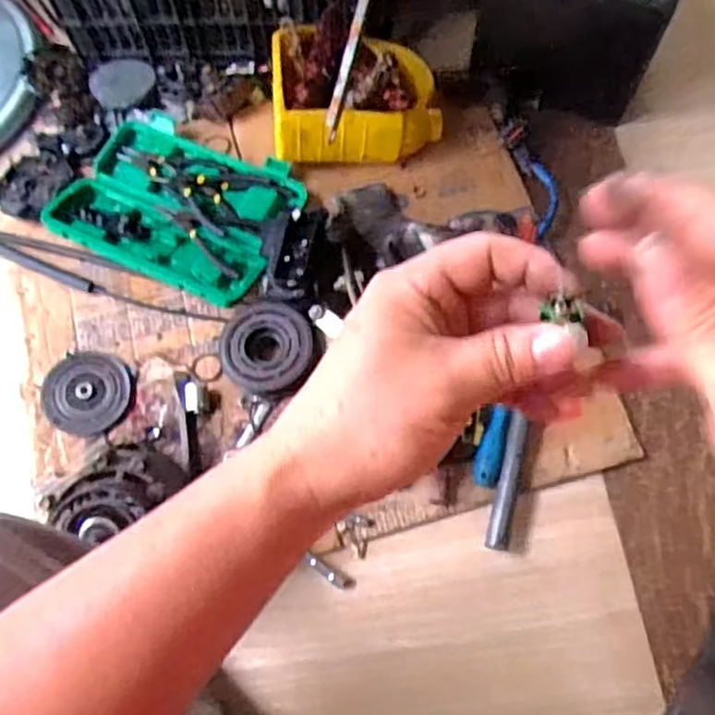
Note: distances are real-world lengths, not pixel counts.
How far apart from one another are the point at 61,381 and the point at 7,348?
10.1 centimetres

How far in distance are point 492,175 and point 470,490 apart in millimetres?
463

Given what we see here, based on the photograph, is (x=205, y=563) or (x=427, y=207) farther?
(x=427, y=207)

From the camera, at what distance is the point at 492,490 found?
77.2 centimetres

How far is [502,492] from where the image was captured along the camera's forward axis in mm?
760

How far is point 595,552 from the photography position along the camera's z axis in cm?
75.6

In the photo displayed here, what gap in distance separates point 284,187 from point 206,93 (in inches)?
8.17

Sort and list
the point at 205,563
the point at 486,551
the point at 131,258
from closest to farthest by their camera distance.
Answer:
the point at 205,563, the point at 486,551, the point at 131,258

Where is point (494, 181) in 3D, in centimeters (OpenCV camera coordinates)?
(19.6, -25.1, 96.8)

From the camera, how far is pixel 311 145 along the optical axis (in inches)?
36.05

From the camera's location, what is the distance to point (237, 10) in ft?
3.278

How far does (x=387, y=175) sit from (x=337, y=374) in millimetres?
752

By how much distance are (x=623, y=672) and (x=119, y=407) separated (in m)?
0.647

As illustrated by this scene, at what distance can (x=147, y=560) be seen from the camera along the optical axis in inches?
9.68

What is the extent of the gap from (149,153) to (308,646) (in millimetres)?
704

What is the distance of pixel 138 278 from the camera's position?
905mm

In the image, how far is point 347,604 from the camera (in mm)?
744

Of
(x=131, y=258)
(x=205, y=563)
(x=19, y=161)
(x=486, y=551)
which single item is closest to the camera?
(x=205, y=563)

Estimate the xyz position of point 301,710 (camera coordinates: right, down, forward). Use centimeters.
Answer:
(-5.8, 36.7, 70.3)

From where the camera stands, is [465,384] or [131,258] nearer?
[465,384]

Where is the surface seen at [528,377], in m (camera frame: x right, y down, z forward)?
(0.065, 0.008, 0.256)

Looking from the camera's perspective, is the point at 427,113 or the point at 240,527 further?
the point at 427,113

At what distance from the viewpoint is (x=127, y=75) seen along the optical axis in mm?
1065
